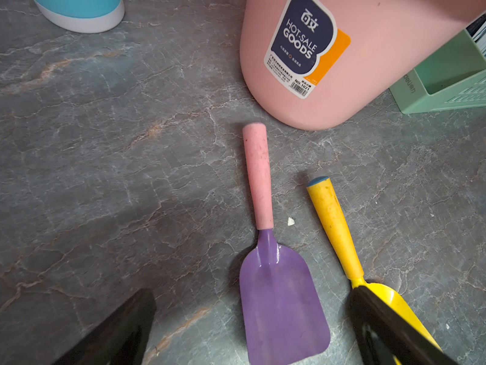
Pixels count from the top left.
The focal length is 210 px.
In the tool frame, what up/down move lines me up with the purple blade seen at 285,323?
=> Down by 9.4 centimetres
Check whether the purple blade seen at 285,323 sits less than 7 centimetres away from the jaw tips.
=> No
